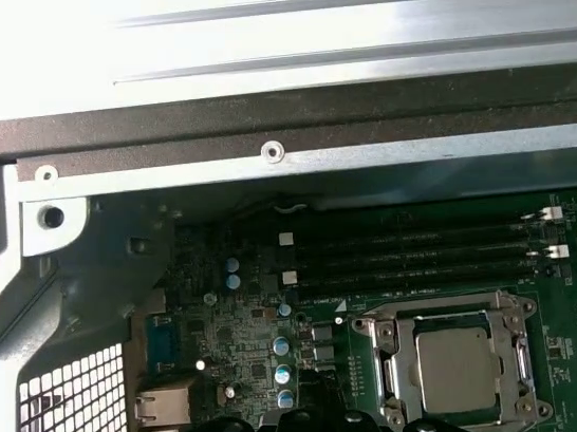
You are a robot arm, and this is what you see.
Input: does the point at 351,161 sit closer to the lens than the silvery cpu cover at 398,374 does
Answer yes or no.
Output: yes
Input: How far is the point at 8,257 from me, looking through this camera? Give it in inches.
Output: approximately 4 in
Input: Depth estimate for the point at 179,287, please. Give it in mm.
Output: approximately 237 mm
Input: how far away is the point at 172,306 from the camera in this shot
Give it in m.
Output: approximately 0.23 m
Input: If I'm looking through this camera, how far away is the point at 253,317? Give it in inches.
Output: approximately 9 in
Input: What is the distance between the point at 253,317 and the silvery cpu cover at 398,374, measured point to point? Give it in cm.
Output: approximately 8 cm
